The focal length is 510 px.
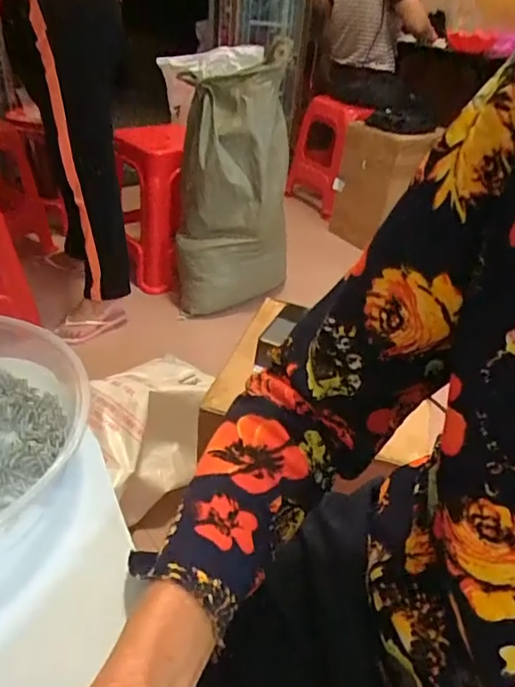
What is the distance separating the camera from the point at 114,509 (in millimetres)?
300

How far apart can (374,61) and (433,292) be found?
233.2 centimetres

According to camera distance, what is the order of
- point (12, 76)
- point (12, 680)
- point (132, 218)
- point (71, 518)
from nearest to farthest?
1. point (12, 680)
2. point (71, 518)
3. point (12, 76)
4. point (132, 218)

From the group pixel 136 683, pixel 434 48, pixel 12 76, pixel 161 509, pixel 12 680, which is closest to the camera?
pixel 136 683

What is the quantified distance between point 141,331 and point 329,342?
57.24 inches

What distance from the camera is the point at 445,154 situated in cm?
25.5

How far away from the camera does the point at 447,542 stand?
0.26 meters

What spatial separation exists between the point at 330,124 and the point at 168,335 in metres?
1.41

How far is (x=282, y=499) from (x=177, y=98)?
183.1 centimetres

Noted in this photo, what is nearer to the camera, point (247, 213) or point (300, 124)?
point (247, 213)

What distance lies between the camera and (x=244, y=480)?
273mm

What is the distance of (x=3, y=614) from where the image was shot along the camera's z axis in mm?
251

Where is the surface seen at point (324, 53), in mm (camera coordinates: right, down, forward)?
(313, -1350, 2391)

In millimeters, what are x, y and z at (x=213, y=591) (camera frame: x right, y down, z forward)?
(-20, 111, 230)

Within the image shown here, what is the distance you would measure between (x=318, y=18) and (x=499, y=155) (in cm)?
240.0

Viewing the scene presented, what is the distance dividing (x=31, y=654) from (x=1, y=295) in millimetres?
1386

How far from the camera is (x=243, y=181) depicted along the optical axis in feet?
5.23

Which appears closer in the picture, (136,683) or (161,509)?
(136,683)

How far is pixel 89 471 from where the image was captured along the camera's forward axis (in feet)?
1.01

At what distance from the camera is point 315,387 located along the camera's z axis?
11.82 inches

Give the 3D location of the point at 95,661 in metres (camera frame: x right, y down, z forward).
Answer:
(-0.076, 0.149, 0.241)

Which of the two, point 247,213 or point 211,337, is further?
point 211,337

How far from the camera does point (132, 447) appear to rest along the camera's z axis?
0.99 m
